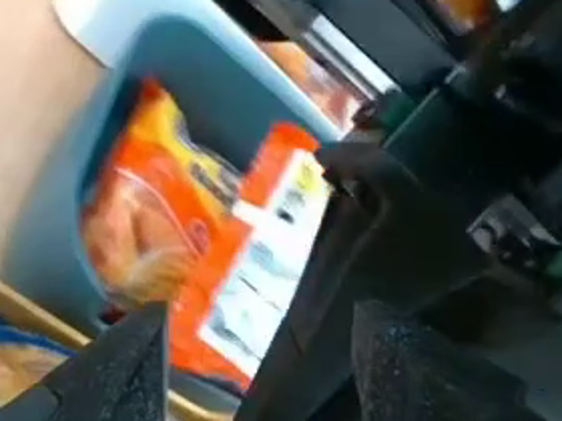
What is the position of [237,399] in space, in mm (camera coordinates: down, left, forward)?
(77, 18, 262)

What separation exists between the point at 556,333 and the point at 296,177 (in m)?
0.167

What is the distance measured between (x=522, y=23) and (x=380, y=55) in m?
0.026

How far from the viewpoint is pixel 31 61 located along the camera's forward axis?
32.2 centimetres

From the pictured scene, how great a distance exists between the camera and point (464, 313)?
0.439 feet

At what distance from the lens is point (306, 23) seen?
128 millimetres

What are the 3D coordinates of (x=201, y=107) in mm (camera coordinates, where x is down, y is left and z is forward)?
(-51, 40, 322)

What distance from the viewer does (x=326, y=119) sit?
34.4 centimetres

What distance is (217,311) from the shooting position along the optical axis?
0.851 ft

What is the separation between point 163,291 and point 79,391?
20.2cm

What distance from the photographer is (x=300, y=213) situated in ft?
0.927

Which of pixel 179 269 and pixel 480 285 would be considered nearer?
pixel 480 285

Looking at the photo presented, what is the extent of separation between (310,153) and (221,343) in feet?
0.301

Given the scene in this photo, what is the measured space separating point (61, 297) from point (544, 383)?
15.3 cm

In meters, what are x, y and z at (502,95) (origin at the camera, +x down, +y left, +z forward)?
(-0.021, -0.040, 0.124)

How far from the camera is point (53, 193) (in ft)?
0.835

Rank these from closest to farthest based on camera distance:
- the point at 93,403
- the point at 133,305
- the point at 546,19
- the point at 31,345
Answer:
the point at 93,403 < the point at 546,19 < the point at 31,345 < the point at 133,305

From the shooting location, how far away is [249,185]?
0.280 metres

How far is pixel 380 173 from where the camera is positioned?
0.121m

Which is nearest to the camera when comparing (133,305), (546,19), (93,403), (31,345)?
(93,403)

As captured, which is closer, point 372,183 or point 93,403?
point 93,403

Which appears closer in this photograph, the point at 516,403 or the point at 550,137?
the point at 516,403

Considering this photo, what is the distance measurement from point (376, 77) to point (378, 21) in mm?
16
